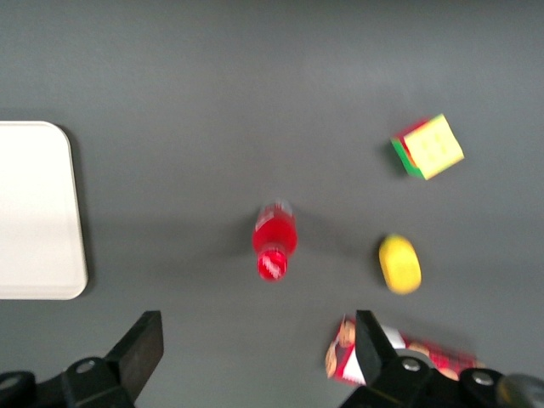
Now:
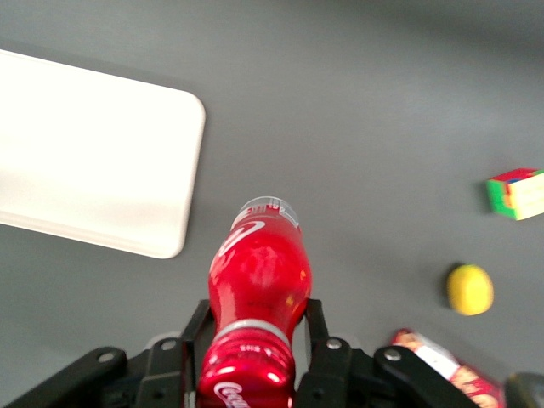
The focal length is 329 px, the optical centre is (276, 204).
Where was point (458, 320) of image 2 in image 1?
[401, 296]
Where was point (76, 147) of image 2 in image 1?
out of view
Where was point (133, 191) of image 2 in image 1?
[21, 235]
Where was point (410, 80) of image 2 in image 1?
[276, 51]
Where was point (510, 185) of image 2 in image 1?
[406, 142]
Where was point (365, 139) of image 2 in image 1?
[244, 127]
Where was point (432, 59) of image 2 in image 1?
[293, 24]
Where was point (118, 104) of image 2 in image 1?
out of view
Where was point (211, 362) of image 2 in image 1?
moved
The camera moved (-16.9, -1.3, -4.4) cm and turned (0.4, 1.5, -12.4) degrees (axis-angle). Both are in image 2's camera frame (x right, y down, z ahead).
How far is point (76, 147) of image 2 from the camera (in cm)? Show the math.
In image 1: out of view, so can't triangulate
Depth ≈ 51.0 cm
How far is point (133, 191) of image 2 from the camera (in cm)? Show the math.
In image 1: (21, 235)
Lens distortion: small
Without the rotation = (21, 235) rotated by (-0.4, -1.5, 12.4) degrees = (6, 180)
Shift in x = 6 − 133 = -127 px
Pixels from centre = 6 − 276 = -270 px
Depth = (focal length × move right − pixels from centre × move ahead) / shift = (329 × (-16.9) − (-270) × (-4.4)) / (-127) = (-5560.1 − 1188) / (-127) = -6748.1 / (-127) = 53.1 cm
